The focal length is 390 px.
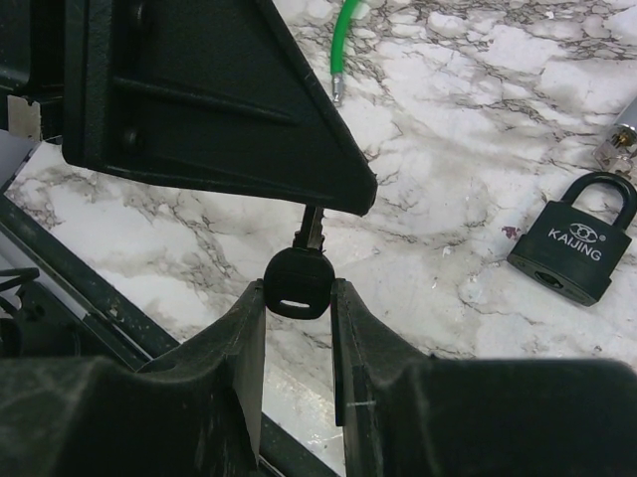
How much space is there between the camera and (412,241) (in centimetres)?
30.0

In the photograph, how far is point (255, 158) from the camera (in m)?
0.115

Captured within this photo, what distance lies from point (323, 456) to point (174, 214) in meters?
0.253

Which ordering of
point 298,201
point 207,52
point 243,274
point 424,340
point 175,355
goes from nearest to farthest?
1. point 175,355
2. point 207,52
3. point 298,201
4. point 424,340
5. point 243,274

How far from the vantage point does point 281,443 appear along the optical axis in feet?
0.935

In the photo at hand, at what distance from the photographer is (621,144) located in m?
0.269

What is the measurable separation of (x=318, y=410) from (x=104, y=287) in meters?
0.245

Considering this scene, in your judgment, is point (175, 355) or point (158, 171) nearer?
point (175, 355)

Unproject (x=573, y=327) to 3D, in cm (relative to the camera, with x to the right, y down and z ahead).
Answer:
(16.4, 5.6, 25.1)

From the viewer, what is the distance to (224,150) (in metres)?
0.113

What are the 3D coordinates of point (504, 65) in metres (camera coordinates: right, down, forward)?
(0.153, -0.148, 0.323)

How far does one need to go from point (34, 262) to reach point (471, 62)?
1.580 ft

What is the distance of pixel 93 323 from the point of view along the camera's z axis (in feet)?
1.205

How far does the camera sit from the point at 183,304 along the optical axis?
1.131 ft

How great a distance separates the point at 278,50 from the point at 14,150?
1.833 ft

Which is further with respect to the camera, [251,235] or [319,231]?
[251,235]

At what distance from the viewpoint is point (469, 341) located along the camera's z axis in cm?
26.7
